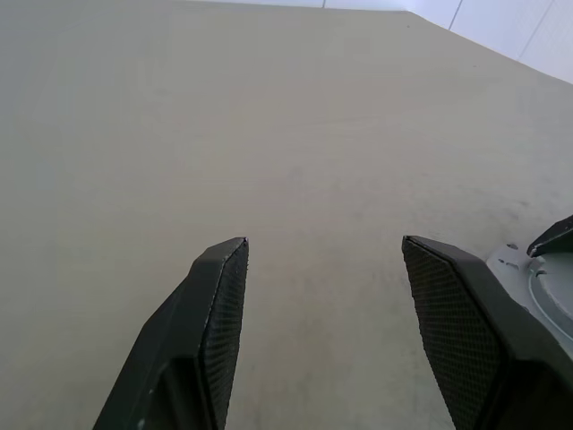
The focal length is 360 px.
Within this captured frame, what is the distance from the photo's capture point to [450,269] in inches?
2.94

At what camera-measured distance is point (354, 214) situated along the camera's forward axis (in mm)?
230

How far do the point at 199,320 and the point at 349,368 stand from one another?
4.16 inches

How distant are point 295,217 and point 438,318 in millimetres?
144

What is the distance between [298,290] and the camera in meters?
0.176

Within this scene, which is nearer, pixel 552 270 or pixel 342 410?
pixel 342 410

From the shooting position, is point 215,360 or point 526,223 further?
point 526,223

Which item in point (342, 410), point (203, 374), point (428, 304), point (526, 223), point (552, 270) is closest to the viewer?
point (203, 374)

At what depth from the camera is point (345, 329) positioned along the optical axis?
0.162m

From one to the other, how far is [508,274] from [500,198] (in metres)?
0.092

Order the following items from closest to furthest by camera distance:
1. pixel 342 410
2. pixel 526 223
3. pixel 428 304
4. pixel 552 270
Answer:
pixel 428 304 → pixel 342 410 → pixel 552 270 → pixel 526 223

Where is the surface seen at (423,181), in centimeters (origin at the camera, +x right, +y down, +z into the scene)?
(10.6, -2.8, 27.2)

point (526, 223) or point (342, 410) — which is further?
point (526, 223)

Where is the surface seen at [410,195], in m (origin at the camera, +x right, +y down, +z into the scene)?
(0.089, -0.015, 0.255)

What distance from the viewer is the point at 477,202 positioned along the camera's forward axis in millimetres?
262

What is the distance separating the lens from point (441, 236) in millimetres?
228

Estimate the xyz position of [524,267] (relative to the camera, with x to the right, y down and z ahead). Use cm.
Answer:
(13.9, 2.9, 20.4)

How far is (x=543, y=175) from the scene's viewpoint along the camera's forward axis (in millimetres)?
312

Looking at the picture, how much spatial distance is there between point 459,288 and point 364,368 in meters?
0.094

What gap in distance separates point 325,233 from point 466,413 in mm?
148

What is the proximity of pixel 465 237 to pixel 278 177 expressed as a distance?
0.130m

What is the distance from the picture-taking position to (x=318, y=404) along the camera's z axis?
0.448 ft

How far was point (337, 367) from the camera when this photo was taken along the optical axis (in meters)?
0.149
